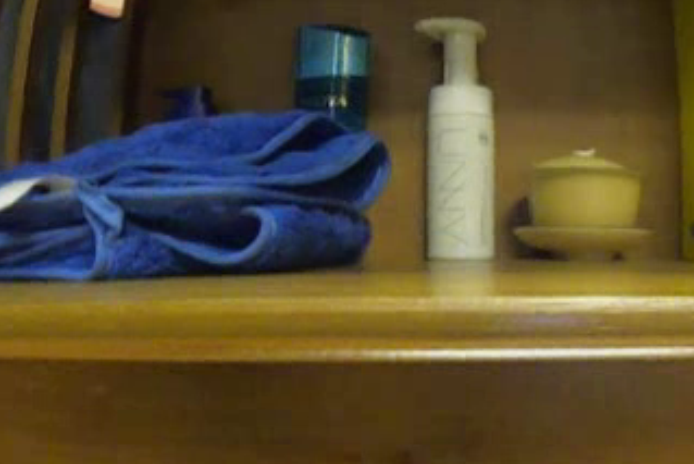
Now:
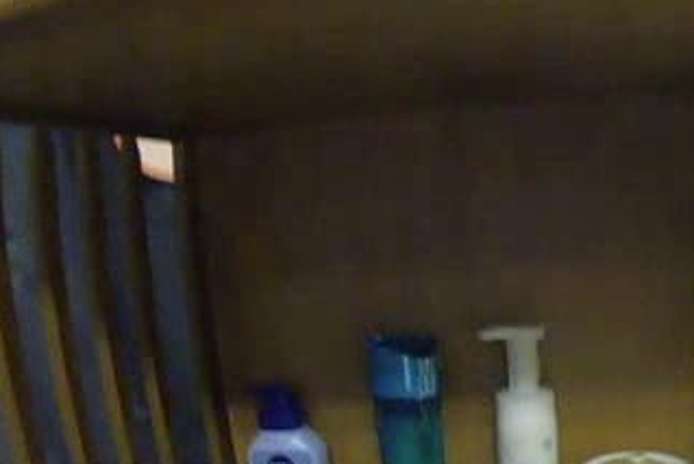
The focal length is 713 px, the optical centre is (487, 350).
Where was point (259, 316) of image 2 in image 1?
[175, 45]
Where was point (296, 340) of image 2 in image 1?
[226, 60]
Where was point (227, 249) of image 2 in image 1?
out of view
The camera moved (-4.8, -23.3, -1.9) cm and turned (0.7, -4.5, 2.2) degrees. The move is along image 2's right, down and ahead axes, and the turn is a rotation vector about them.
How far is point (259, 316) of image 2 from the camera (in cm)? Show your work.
Same point in image 1: (175, 45)
Lens distortion: too large to triangulate
Depth by eye ≈ 51.7 cm
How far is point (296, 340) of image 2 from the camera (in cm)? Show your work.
Same point in image 1: (226, 60)
Lens distortion: too large to triangulate
Depth by eye ≈ 52.0 cm
